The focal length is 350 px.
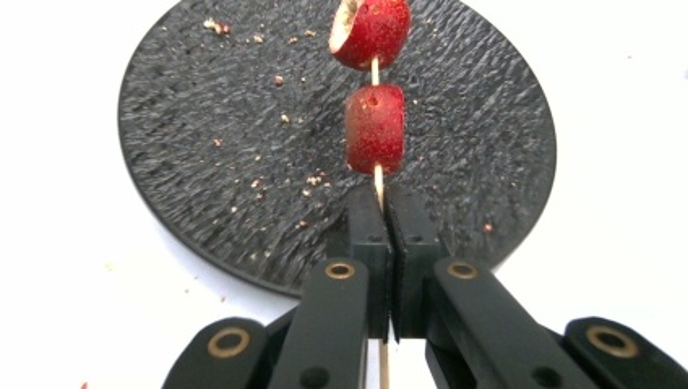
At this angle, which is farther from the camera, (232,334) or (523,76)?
(523,76)

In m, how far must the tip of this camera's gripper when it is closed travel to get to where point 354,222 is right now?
0.03

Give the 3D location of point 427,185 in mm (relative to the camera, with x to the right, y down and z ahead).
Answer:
(39, -4, 163)

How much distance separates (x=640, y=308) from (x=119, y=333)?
22.2cm

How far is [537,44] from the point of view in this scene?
0.799 feet

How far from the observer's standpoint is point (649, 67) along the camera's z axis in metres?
0.25

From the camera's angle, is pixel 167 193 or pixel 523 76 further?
pixel 523 76

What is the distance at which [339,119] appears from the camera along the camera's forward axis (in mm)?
179

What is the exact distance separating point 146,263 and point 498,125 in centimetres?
17.6

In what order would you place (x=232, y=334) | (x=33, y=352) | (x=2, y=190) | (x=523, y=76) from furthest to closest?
1. (x=523, y=76)
2. (x=2, y=190)
3. (x=33, y=352)
4. (x=232, y=334)

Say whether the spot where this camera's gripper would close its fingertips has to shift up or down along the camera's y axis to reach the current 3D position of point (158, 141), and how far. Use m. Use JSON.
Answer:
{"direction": "up", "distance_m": 0.030}

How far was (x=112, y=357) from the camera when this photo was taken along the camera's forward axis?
126 mm

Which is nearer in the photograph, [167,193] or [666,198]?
[167,193]

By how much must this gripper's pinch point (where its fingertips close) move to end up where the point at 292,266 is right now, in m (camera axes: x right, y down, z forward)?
(-0.028, 0.019, 0.016)

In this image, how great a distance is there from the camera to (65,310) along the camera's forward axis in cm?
13.1

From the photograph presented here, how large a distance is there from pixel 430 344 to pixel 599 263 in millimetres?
141

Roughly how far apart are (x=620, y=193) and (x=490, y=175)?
0.09 meters

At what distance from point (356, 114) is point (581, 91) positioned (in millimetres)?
201

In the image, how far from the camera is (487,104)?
0.19m

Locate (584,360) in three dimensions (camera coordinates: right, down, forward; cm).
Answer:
(3.7, 2.6, 5.4)

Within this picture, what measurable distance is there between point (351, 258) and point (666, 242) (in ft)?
0.64

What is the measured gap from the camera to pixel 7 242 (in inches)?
5.50

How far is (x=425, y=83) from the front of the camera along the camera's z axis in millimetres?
196

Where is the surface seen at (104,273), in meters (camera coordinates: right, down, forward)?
(-0.095, 0.031, 0.139)

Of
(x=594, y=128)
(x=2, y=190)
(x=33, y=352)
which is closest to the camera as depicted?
(x=33, y=352)

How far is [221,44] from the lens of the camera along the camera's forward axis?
184 millimetres

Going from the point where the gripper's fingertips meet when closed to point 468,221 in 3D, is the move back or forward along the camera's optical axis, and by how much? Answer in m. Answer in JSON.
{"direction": "forward", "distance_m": 0.037}
